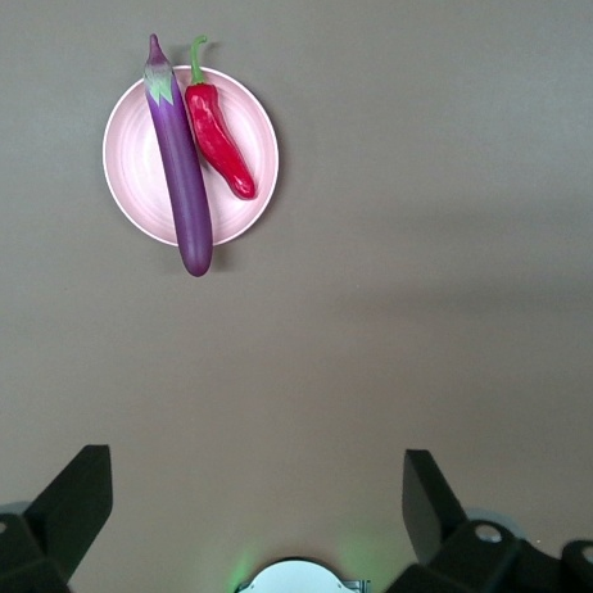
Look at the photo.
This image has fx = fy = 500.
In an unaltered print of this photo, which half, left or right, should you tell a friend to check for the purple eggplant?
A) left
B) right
A

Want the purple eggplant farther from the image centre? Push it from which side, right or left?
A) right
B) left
A

